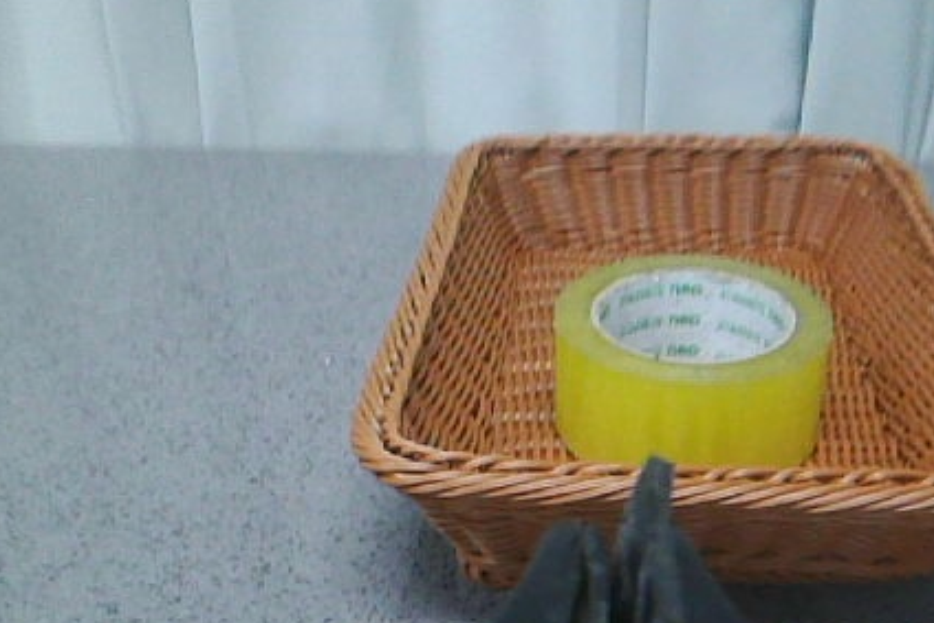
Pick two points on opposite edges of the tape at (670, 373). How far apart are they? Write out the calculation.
Actual size ~ 10.2 cm
Edge pixels: (556, 361), (827, 361)
Size in the image = 827 - 556 = 271 px
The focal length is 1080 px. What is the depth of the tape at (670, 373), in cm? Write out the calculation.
Distance from the camera = focal length * actual size / size in the image = 1080 * 10.2 / 271 = 40.6 cm
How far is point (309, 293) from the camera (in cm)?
58.1
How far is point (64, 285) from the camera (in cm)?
58.3
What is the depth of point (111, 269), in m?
0.601
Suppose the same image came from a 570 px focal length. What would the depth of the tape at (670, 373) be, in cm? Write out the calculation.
Distance from the camera = focal length * actual size / size in the image = 570 * 10.2 / 271 = 21.5 cm
